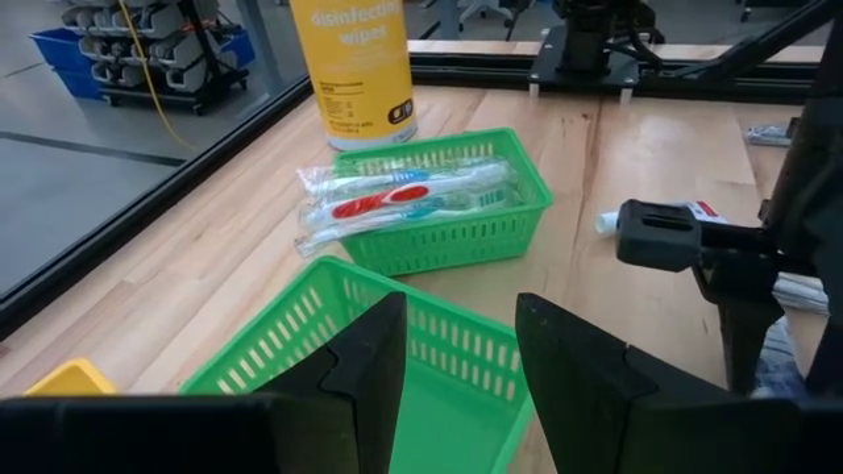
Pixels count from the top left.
Prompt: Please give the horizontal and the vertical move that line up the jaws with the yellow bin at (74,379). Reply in plain English.
Response: To center the yellow bin at (74,379) on the tool axis, the gripper moves 19.8 cm to the left and 9.1 cm down.

Prompt: After a 4 cm push forward along its pointing axis, is the end effector still shy of the yellow bin at (74,379)? Yes or no?
Response: Yes

